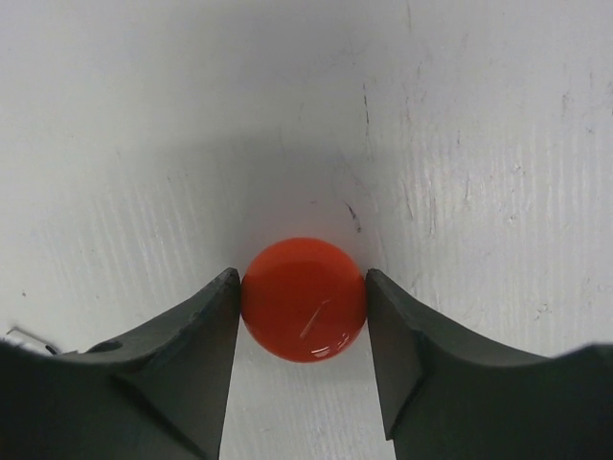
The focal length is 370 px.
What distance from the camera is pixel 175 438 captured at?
0.249 feet

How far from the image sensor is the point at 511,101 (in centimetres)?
13.3

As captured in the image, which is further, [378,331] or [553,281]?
[553,281]

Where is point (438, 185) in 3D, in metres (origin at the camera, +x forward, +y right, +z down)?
(0.142, 0.050, -0.018)

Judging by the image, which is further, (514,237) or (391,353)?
(514,237)

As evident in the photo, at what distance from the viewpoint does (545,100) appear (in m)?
0.133

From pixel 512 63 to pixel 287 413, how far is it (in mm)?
168

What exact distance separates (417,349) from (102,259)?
5.34 inches

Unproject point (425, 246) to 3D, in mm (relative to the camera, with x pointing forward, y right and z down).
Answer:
(147, 47, 6)

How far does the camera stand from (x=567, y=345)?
0.153 m

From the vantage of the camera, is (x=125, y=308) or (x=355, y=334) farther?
(x=125, y=308)

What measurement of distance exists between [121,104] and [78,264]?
71 millimetres

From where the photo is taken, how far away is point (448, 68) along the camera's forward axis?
5.22 inches

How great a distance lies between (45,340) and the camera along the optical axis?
0.169 meters

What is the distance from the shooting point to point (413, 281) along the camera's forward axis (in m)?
0.151

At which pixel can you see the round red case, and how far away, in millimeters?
(304, 302), 132 millimeters

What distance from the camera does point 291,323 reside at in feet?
0.437

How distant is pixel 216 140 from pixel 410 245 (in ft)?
0.282
